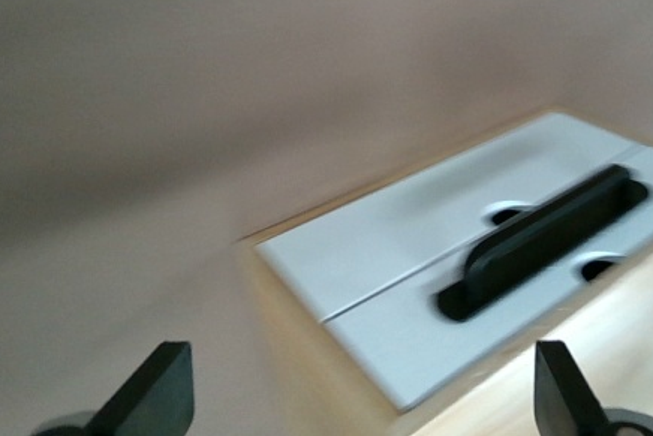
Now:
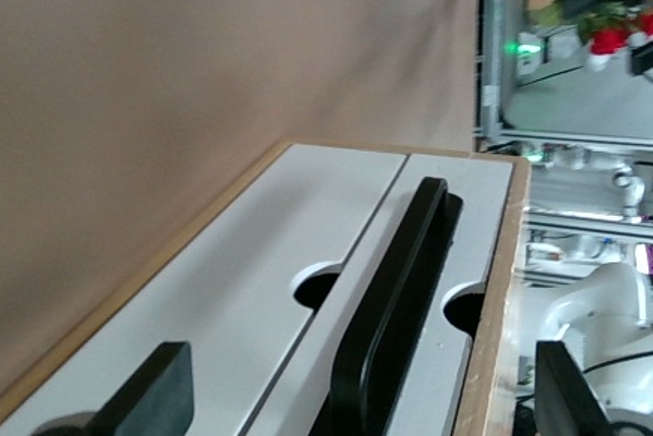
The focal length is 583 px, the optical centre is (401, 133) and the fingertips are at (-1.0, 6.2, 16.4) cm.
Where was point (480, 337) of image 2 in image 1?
[586, 288]
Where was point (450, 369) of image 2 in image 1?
[548, 297]
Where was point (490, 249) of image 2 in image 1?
[648, 236]
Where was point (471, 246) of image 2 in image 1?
[632, 228]
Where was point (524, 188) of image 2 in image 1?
out of view
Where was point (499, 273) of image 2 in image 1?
[637, 255]
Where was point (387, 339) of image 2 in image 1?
[512, 259]
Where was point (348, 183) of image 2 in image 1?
[574, 153]
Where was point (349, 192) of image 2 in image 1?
[570, 160]
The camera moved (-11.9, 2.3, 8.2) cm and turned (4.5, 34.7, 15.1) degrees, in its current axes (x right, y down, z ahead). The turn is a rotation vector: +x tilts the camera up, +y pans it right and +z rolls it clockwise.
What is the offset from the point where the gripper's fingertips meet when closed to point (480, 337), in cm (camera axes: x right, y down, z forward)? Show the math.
Same point in image 1: (586, 288)
Lens distortion: small
With the camera's turn undone = (586, 288) rotated by (-4.5, -34.7, -15.1) degrees = (267, 328)
Parallax in x = 267 − 480 = -213 px
Pixels from centre = 267 − 401 = -134 px
Depth = (focal length × move right − pixels from centre × move ahead) ÷ parallax = (583 × (-11.9) − (-134) × 8.2) ÷ (-213) = (-6937.7 − (-1098.8)) ÷ (-213) = -5838.9 ÷ (-213) = 27.4 cm
Right of the camera = (x − centre x) × depth ÷ focal length = (480 − 401) × 27.4 ÷ 583 = 3.7 cm
Down from the camera = (y − centre y) × depth ÷ focal length = (337 − 133) × 27.4 ÷ 583 = 9.6 cm
Offset = (right, down, depth) − fingertips = (3.7, 9.6, 27.4) − (-1.0, 6.2, 16.4) = (4.7, 3.4, 11.0) cm
Would closing now pinch that exact spot? no
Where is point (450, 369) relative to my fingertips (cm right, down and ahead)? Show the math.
Same point in image 1: (548, 297)
Lens distortion: small
With the camera's turn undone = (548, 297) rotated by (-4.5, -34.7, -15.1) degrees = (233, 353)
Parallax in x = 233 − 450 = -217 px
Pixels from centre = 233 − 401 = -168 px
Depth = (focal length × move right − pixels from centre × move ahead) ÷ parallax = (583 × (-11.9) − (-168) × 8.2) ÷ (-217) = (-6937.7 − (-1377.6)) ÷ (-217) = -5560.1 ÷ (-217) = 25.6 cm
Right of the camera = (x − centre x) × depth ÷ focal length = (450 − 401) × 25.6 ÷ 583 = 2.2 cm
Down from the camera = (y − centre y) × depth ÷ focal length = (369 − 133) × 25.6 ÷ 583 = 10.4 cm
Offset = (right, down, depth) − fingertips = (2.2, 10.4, 25.6) − (-1.0, 6.2, 16.4) = (3.2, 4.2, 9.2) cm
Would closing now pinch that exact spot? no
